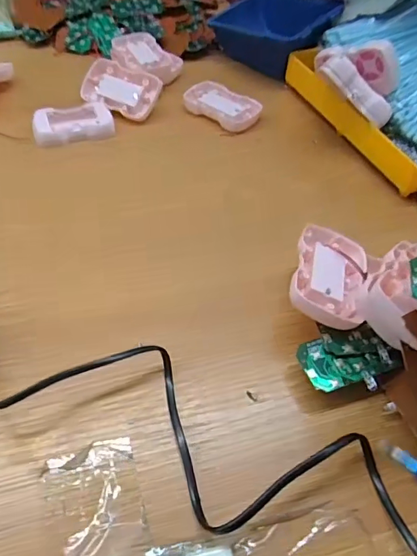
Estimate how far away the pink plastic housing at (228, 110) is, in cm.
52.0
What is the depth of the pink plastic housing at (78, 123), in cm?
49.1
